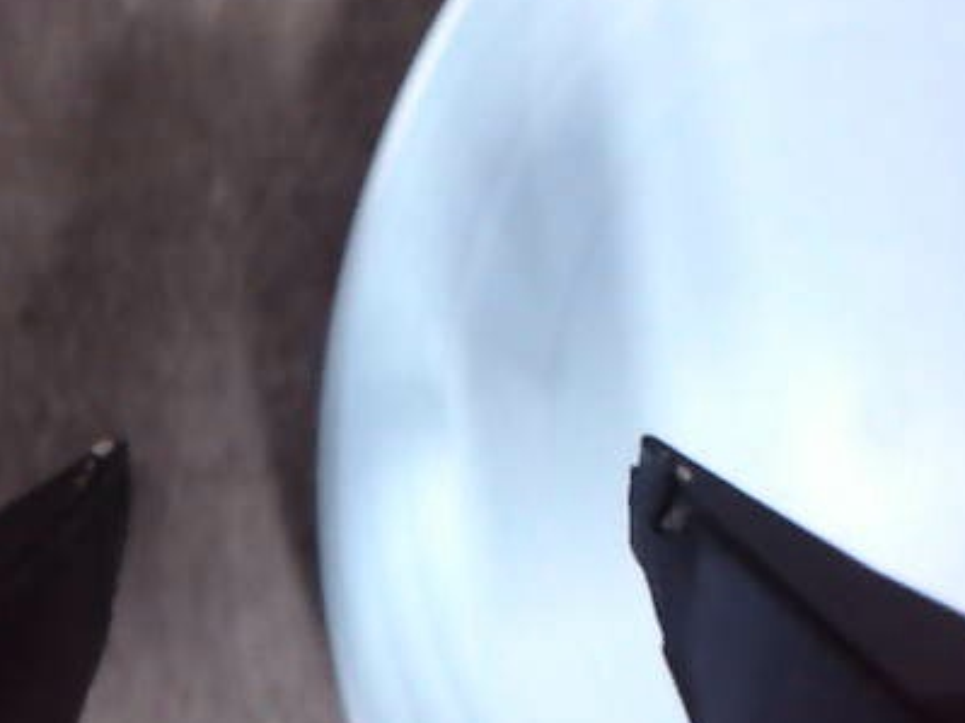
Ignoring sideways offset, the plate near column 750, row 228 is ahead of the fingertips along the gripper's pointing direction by 3.8 centimetres.
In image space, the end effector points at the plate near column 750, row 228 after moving up.
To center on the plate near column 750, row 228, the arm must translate right.
